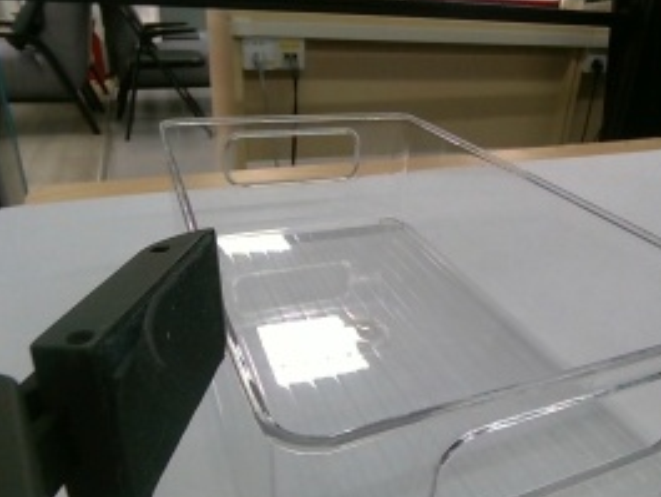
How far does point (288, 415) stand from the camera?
22.9cm

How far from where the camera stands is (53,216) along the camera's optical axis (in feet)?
1.362

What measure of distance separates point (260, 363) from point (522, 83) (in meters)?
1.469

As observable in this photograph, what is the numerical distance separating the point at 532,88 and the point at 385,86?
44.8cm

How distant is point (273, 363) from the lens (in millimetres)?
261

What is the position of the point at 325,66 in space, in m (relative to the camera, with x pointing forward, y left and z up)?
(1.364, 0.009, 0.455)

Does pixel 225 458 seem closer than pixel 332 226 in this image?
Yes

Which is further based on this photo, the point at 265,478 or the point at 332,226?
the point at 332,226

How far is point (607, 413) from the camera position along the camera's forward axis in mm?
223

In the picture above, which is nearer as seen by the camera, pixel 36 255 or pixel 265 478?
pixel 265 478

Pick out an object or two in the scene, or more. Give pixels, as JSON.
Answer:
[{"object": "clear plastic tray", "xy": [385, 325]}]

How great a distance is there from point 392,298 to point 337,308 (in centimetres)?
3.3

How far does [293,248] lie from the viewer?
1.204 ft

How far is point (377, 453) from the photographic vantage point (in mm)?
204

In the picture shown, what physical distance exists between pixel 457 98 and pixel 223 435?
4.600 feet

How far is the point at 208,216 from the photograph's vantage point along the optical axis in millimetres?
403

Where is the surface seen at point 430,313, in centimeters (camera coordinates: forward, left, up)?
(29.6, -5.6, -3.6)

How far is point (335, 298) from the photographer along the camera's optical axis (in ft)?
1.017
